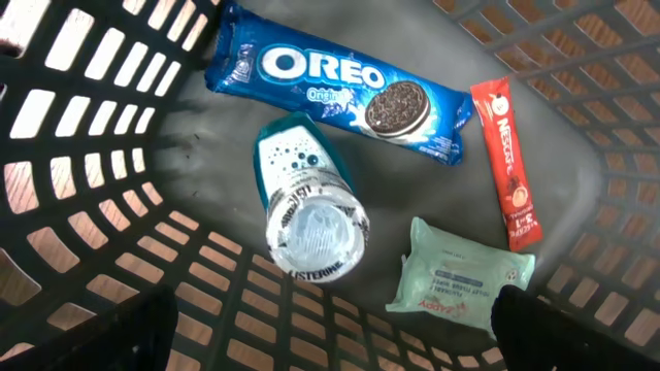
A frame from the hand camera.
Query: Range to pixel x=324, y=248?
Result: 101 millimeters
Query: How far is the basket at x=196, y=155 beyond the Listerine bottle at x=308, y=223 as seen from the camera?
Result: 157 millimeters
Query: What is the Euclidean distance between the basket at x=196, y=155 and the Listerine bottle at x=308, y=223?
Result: 187 millimeters
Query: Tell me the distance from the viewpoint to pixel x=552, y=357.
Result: 72 millimeters
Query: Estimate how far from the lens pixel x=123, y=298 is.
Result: 154 millimeters
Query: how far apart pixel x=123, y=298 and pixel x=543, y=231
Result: 335 millimeters
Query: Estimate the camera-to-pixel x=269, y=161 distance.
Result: 134 millimeters
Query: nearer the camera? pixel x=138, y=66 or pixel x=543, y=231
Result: pixel x=138, y=66
